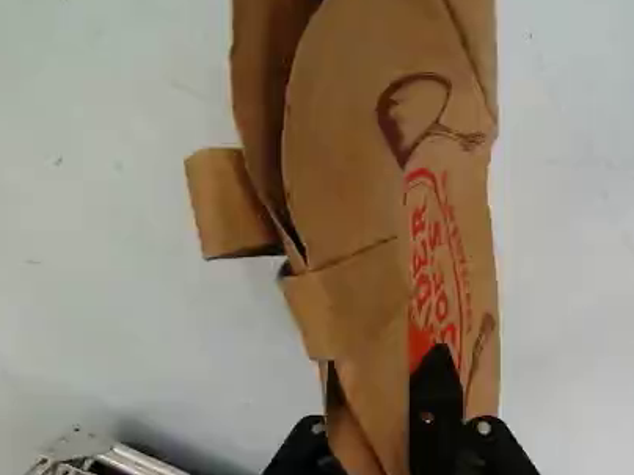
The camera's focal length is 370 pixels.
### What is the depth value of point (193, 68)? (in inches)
19.1 in

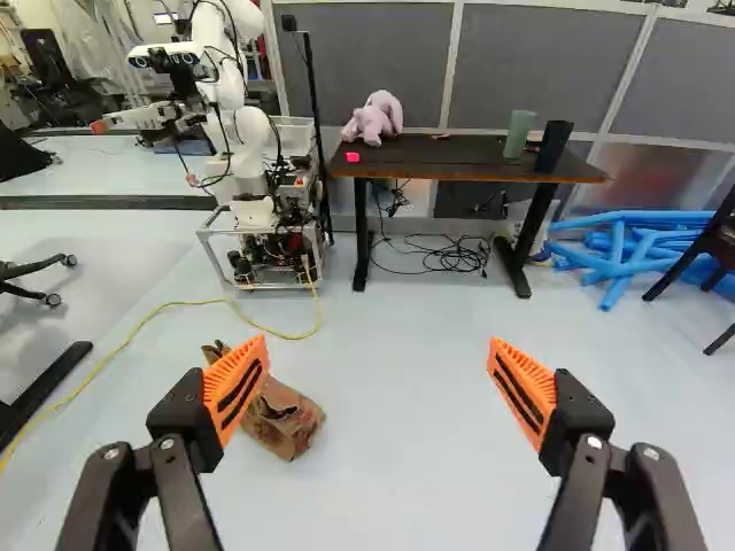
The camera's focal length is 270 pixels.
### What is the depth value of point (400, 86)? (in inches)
56.0 in

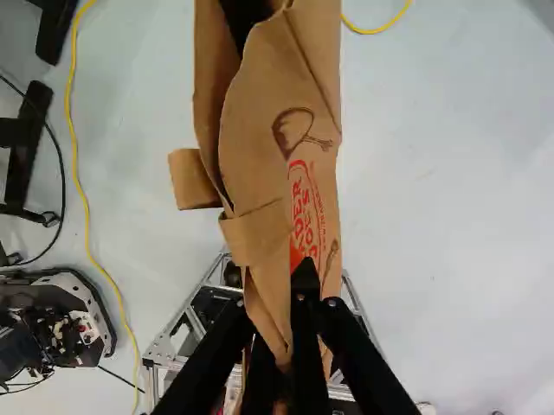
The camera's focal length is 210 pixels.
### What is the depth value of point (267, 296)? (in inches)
4.8 in

